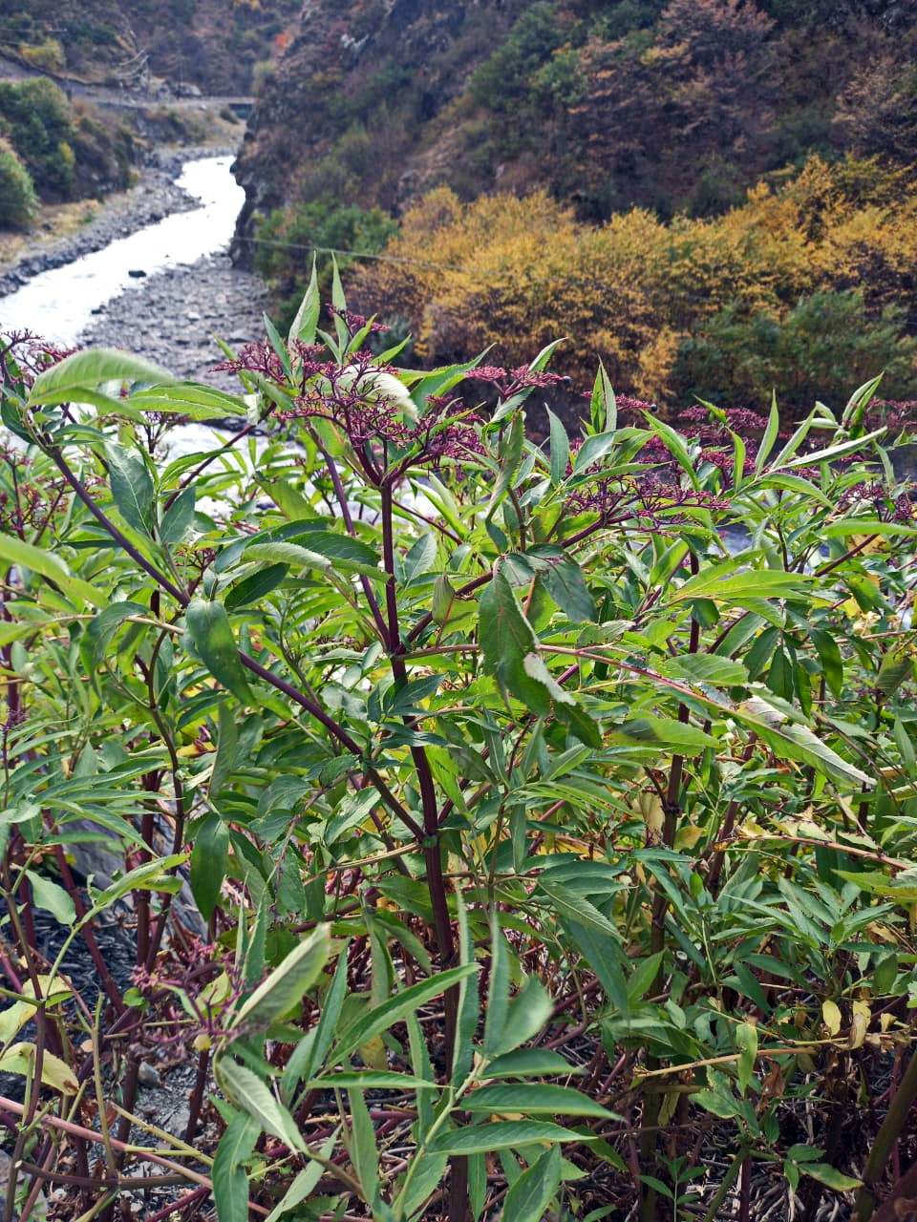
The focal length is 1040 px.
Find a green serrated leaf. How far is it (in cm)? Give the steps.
Pixel: (501, 1137)
Opposite edges: (427, 1144), (587, 1138)
Size in pixels = sqrt((587 - 427)^2 + (1144 - 1138)^2) = 160 px
Physical size ≈ 10.5 cm
Depth = focal length * physical size / size in pixels = 1040 * 10.5 / 160 = 68.2 cm
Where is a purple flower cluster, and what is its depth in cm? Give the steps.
Pixel: (367, 409)
Opposite edges: (240, 352), (475, 457)
Size in pixels = sqrt((475 - 240)^2 + (457 - 352)^2) = 257 px
Physical size ≈ 18.0 cm
Depth = focal length * physical size / size in pixels = 1040 * 18.0 / 257 = 72.8 cm
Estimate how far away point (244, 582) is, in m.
0.721
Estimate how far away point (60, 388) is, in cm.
68.6
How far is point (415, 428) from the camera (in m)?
0.725
